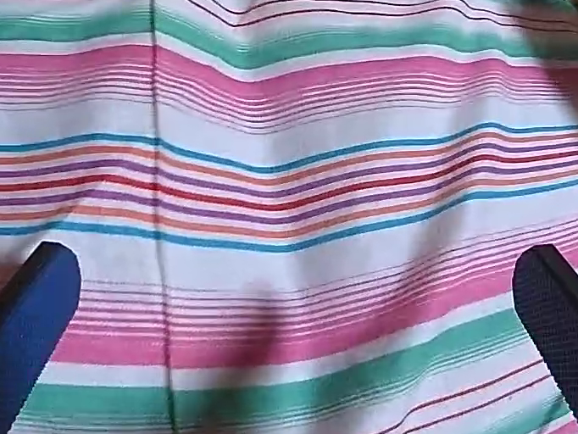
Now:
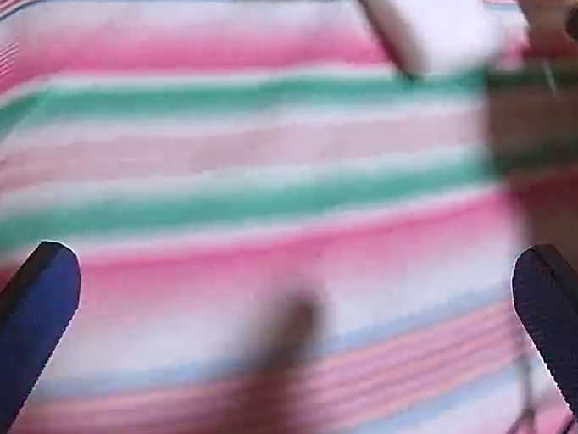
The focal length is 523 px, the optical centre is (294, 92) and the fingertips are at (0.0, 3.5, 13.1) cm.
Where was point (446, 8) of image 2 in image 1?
out of view
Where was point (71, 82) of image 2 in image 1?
out of view
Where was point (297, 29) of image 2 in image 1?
out of view
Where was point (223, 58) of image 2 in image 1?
out of view
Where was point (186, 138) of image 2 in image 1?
[397, 2]
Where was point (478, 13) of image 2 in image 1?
out of view
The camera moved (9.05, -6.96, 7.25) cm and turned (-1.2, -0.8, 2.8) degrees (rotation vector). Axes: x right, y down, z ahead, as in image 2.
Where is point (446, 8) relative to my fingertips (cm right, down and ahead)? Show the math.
Same point in image 1: out of view, so can't triangulate
Estimated depth ≈ 24.0 cm
Right of the camera ≈ 7.2 cm
Down from the camera ≈ -4.0 cm
From the fingertips = (right, down, depth) - fingertips = (7.2, -4.0, 24.0) - (0.0, 3.5, 13.1) = (7.2, -7.5, 10.9) cm
Between the fingers? no
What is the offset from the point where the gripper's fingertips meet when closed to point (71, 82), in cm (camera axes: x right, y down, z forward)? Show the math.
Same point in image 1: out of view, so can't triangulate
Estimated depth ≈ 18.0 cm
Right of the camera ≈ -8.2 cm
Down from the camera ≈ -0.4 cm
From the fingertips = (right, down, depth) - fingertips = (-8.2, -0.4, 18.0) - (0.0, 3.5, 13.1) = (-8.2, -3.9, 4.9) cm
Between the fingers? no
